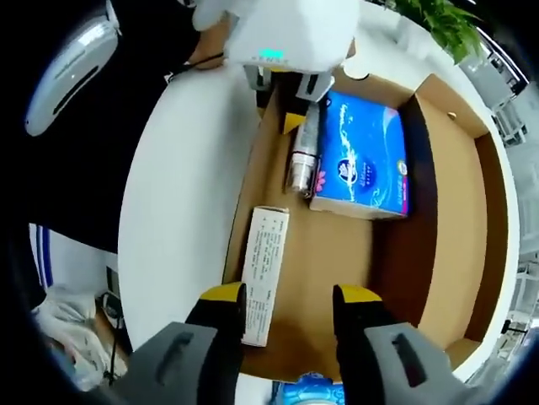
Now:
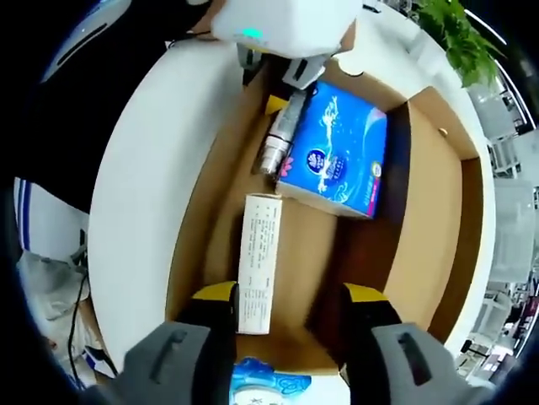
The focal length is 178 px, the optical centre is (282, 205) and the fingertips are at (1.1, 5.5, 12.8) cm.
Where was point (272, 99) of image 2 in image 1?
[289, 117]
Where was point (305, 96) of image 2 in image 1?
[318, 108]
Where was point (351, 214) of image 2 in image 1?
[386, 216]
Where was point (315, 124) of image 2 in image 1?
[337, 134]
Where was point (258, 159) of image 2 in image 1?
[288, 178]
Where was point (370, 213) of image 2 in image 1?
[404, 212]
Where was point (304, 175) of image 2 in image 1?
[338, 186]
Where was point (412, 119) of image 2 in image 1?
[423, 110]
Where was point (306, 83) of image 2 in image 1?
[321, 94]
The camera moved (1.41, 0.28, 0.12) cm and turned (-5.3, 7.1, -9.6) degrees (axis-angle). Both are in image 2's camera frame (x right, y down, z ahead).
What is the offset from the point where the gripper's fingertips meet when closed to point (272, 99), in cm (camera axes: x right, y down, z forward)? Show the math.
Same point in image 1: (289, 117)
Lens distortion: too large to triangulate
Depth ≈ 16.9 cm
Right of the camera ≈ -1.1 cm
Down from the camera ≈ -11.5 cm
From the fingertips = (right, down, depth) - fingertips = (-1.1, -11.5, 16.9) - (1.1, 5.5, 12.8) = (-2.2, -17.0, 4.1) cm
Between the fingers? no
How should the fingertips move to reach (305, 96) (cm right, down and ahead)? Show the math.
Same point in image 1: (318, 108)
Lens distortion: too large to triangulate
Depth ≈ 18.5 cm
Right of the camera ≈ 2.8 cm
Down from the camera ≈ -13.2 cm
From the fingertips = (right, down, depth) - fingertips = (2.8, -13.2, 18.5) - (1.1, 5.5, 12.8) = (1.7, -18.7, 5.7) cm
Between the fingers? no
